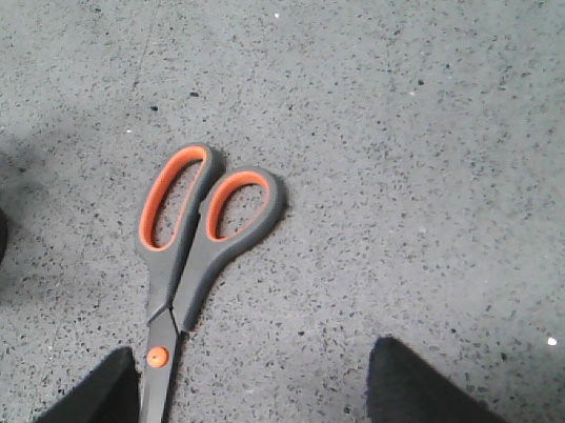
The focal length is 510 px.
Which way must you shift to be aligned with the scissors located at (185, 265): left or right?
Answer: left
